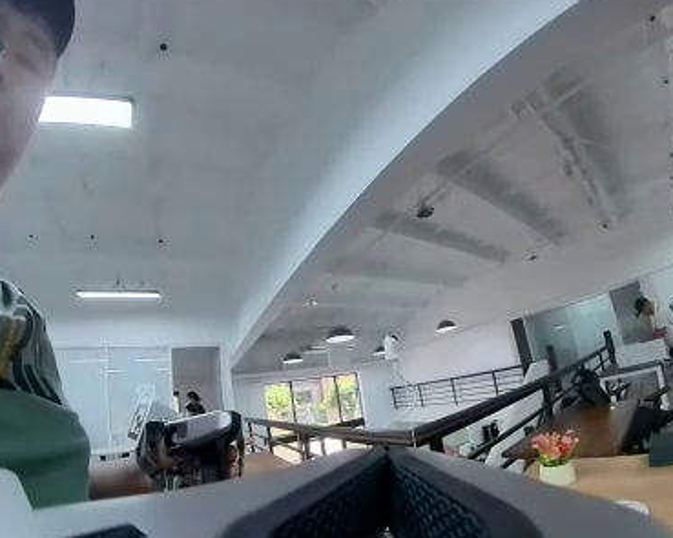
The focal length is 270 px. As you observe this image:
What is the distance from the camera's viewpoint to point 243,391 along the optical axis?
6.884m

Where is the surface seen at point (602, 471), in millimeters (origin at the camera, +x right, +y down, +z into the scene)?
(891, 669, 498)

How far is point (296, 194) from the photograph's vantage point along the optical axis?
247.4 cm

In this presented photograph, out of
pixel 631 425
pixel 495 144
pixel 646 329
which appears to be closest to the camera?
pixel 631 425

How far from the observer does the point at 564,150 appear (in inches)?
99.96

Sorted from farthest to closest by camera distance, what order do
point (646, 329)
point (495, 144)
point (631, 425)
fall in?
1. point (646, 329)
2. point (495, 144)
3. point (631, 425)

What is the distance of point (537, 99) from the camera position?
2012 mm

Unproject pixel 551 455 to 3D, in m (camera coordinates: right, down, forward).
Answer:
(0.671, 0.580, 0.574)

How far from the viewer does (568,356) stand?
549.2 cm

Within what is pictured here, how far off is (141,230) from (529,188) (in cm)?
583.1

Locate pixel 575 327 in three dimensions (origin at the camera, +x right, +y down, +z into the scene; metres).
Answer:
(6.341, 1.360, 5.520)

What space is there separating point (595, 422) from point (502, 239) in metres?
5.071

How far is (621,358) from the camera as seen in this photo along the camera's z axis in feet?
7.003

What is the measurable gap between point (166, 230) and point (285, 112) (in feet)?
8.614

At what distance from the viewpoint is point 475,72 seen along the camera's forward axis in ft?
2.750

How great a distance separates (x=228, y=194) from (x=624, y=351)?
17.744ft

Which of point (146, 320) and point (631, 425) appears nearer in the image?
point (631, 425)

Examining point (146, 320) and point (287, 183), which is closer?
point (287, 183)

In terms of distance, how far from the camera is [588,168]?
9.195ft

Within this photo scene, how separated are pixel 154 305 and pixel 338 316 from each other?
4450 millimetres

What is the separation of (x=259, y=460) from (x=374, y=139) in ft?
7.768

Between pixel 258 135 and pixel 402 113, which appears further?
pixel 258 135

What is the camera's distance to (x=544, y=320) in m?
6.269
